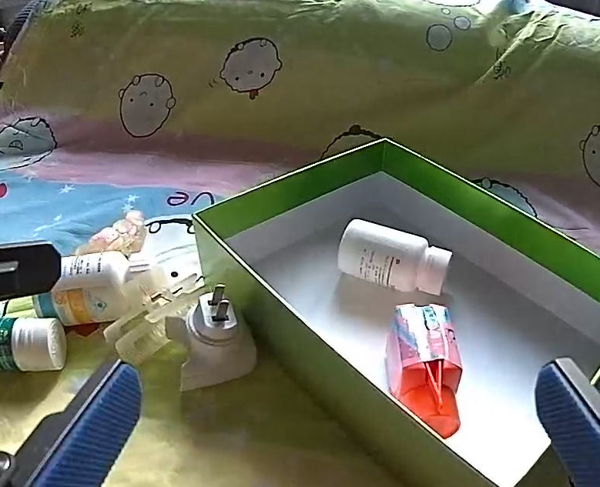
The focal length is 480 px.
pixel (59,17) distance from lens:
0.573m
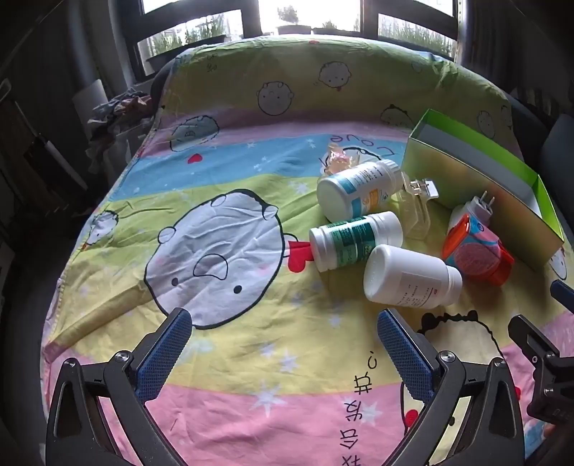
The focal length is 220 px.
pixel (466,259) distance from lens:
0.164m
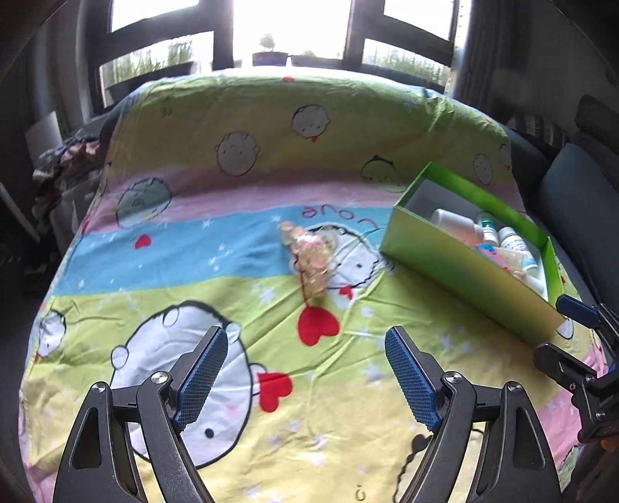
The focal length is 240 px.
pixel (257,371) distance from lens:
0.187m
